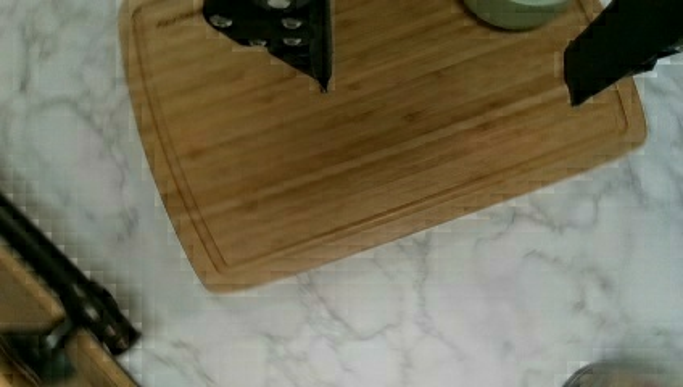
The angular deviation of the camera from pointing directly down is 11 degrees.
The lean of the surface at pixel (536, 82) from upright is 87 degrees.
